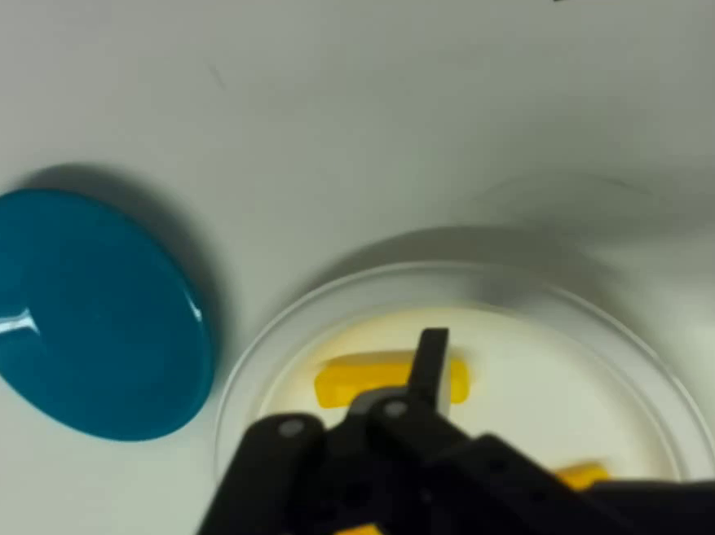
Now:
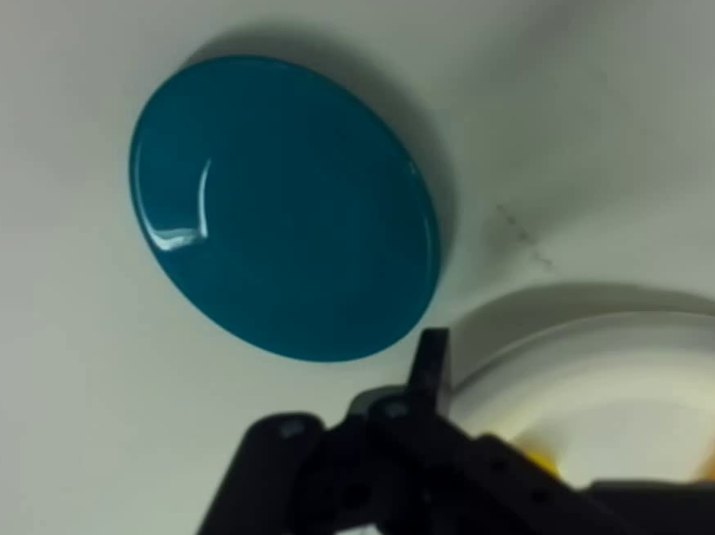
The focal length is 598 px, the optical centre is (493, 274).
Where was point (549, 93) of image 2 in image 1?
[321, 307]
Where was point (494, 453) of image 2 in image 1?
on the gripper
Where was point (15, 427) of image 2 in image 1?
out of view
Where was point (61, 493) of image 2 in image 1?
out of view
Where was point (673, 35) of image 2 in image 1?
[411, 306]
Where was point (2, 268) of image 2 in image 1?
out of view
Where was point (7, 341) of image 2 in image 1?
out of view
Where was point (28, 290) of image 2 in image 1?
out of view
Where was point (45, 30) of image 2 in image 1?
out of view
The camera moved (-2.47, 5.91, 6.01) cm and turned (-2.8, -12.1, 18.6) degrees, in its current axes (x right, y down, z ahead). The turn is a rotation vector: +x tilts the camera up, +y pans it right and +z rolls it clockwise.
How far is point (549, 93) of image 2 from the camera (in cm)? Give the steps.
In image 1: (321, 307)
Lens distortion: small
With the camera's turn undone = (321, 307) rotated by (2.8, 12.1, -18.6) degrees = (464, 309)
Disparity in y = 309 - 93 = 216 px
Pixels from centre = 309 - 274 = 35 px
Depth = (focal length × move down - pixels from centre × move ahead) / disparity = (598 × 5.91 - 35 × 6.01) / 216 = (3534.18 - 210.35) / 216 = 3323.83 / 216 = 15.4 cm
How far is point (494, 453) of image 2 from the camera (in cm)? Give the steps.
In image 1: it moves with the camera, so can't triangulate
Depth by eye ≈ 9.5 cm
